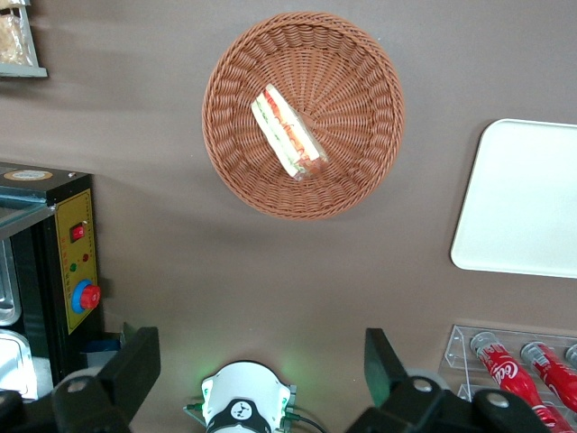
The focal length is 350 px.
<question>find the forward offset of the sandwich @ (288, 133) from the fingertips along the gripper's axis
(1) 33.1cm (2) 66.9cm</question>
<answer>1</answer>
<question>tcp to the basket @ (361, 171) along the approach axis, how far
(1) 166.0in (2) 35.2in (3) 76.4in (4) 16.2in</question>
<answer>4</answer>
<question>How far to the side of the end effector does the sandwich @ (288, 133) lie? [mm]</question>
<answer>right: 11mm</answer>
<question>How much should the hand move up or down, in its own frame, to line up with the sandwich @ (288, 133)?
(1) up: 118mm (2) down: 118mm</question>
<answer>1</answer>
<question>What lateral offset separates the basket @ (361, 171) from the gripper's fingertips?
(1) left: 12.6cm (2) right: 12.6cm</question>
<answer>2</answer>
